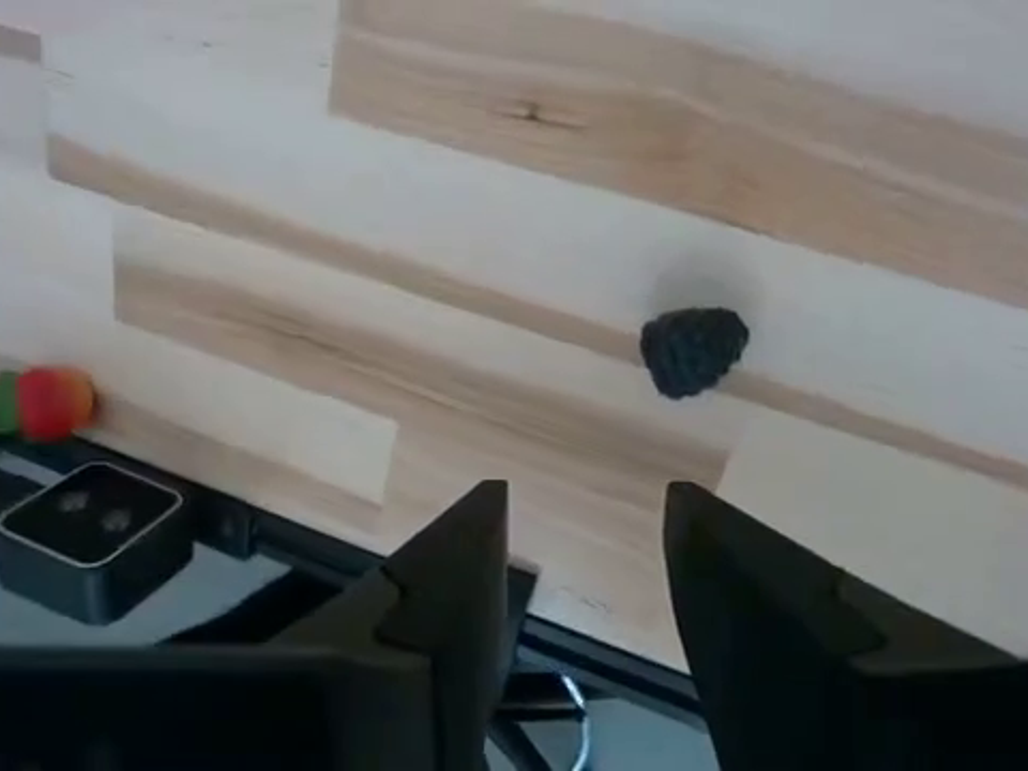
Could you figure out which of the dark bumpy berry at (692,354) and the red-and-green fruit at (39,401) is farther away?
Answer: The red-and-green fruit is further away.
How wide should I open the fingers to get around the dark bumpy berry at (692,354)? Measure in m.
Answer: Probably around 0.029 m.
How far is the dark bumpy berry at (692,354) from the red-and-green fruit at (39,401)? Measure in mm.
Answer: Somewhere around 228 mm.
